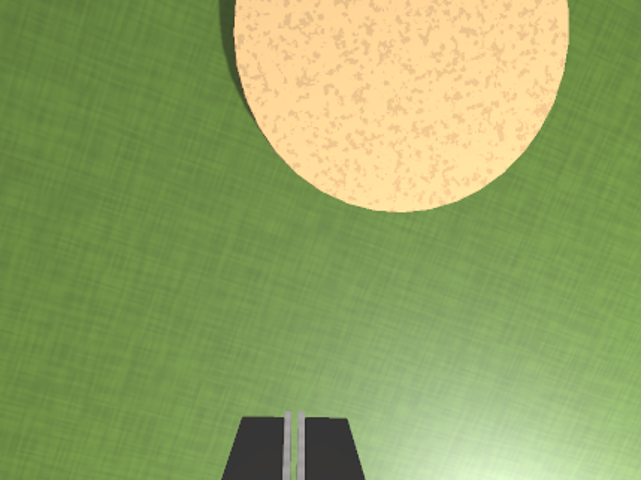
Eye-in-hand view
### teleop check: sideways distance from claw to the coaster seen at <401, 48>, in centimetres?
right by 3.0 cm

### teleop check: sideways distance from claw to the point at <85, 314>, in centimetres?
left by 6.4 cm

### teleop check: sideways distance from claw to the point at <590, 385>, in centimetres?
right by 10.5 cm

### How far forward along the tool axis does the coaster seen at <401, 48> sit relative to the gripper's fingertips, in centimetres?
11.8 cm

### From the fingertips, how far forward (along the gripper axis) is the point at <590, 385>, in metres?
0.094 m

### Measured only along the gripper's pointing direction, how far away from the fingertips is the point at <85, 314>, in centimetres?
7.8 cm

